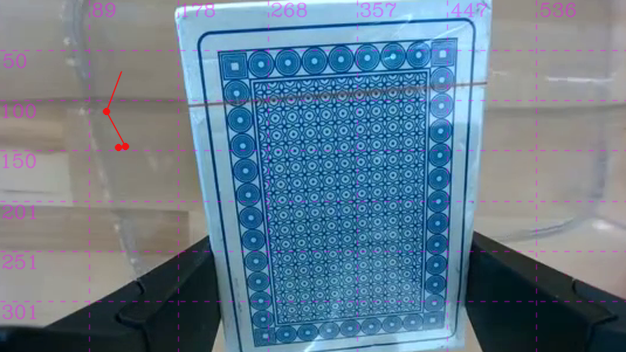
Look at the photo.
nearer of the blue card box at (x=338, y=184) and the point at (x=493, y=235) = the blue card box at (x=338, y=184)
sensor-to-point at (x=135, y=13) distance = 0.154 m
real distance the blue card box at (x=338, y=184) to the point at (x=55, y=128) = 0.143 m
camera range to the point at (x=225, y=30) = 0.073 m
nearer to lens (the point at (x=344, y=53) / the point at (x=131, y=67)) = the point at (x=344, y=53)
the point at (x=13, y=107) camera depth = 0.159 m
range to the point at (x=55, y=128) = 0.162 m
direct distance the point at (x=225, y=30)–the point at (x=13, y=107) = 0.141 m
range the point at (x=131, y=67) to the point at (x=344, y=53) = 0.119 m
